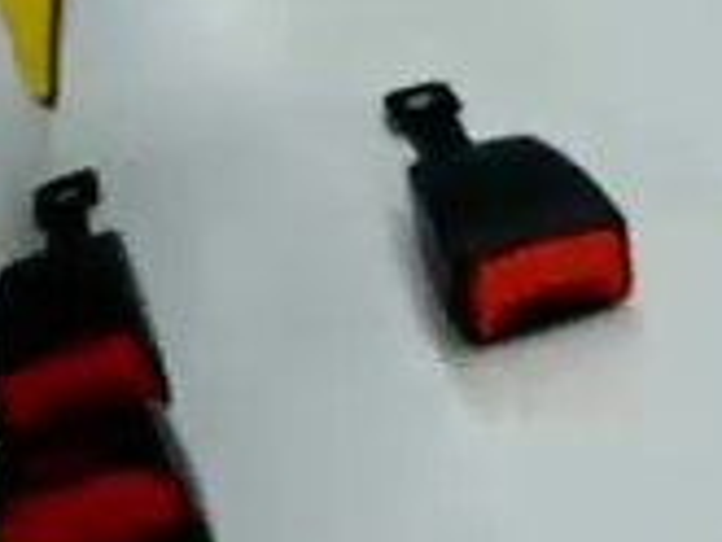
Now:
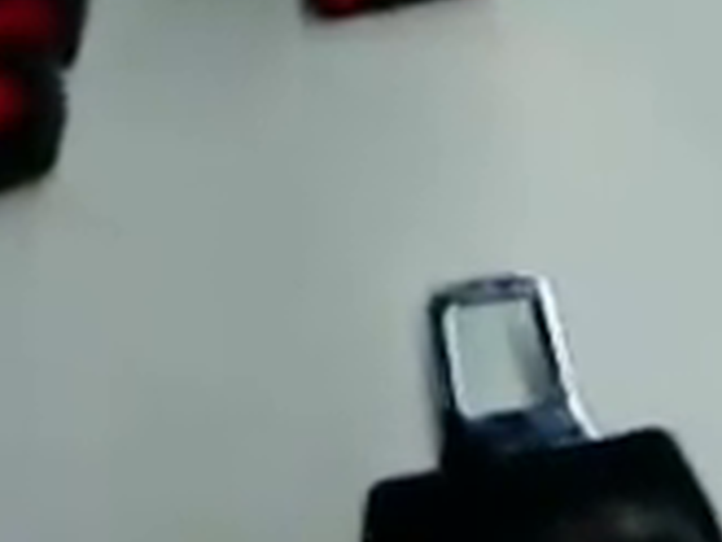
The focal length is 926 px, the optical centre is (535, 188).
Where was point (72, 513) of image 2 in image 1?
out of view
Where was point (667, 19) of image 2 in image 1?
out of view
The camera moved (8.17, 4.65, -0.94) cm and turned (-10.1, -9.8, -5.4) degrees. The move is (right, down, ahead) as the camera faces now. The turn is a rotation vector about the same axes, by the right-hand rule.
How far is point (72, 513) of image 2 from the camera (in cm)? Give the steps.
Same point in image 1: out of view, so can't triangulate
Depth: about 14.6 cm
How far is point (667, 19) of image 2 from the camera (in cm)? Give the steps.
Same point in image 1: out of view, so can't triangulate
Depth: about 24.3 cm
